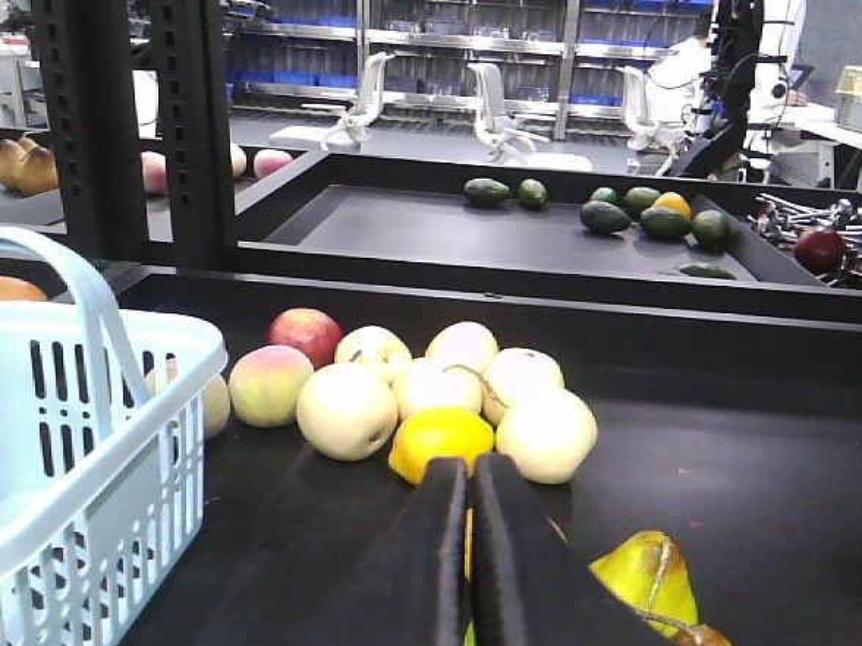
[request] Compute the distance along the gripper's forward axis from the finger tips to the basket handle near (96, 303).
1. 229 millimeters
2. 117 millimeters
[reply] 1
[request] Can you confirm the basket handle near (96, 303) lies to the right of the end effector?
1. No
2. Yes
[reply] 1
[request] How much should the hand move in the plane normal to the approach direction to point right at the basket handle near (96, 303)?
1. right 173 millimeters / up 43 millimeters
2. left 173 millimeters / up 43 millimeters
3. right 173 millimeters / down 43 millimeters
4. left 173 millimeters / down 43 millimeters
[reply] 4
